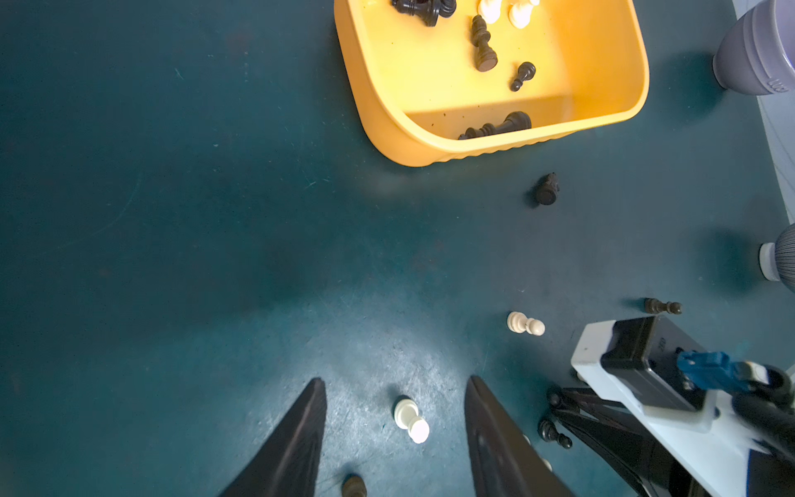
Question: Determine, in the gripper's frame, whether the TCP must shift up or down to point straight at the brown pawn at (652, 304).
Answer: Down

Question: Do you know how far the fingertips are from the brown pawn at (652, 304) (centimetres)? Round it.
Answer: 32 cm

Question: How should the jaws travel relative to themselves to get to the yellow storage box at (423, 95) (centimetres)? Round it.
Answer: Right 2 cm, then up 9 cm, then forward 18 cm

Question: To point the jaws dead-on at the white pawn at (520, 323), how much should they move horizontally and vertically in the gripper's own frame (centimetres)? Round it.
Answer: Right 10 cm, then down 7 cm

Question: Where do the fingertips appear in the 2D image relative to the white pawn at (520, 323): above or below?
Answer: Below

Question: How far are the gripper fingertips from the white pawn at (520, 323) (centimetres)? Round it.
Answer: 16 cm

